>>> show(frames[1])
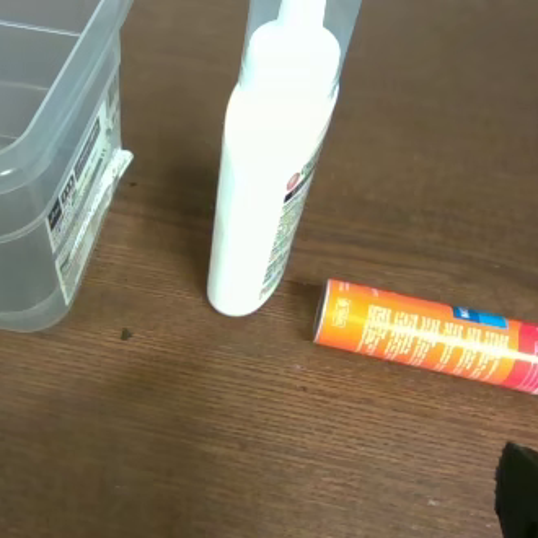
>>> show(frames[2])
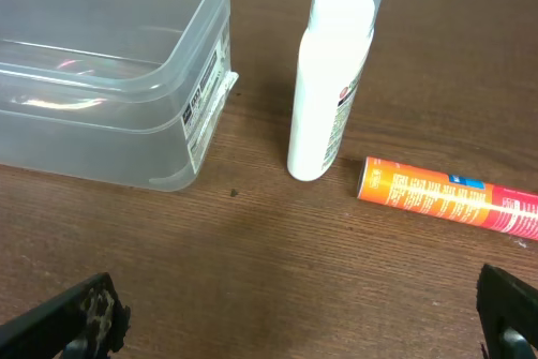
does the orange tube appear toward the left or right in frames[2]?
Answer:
Right.
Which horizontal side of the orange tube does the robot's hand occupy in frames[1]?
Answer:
Left.
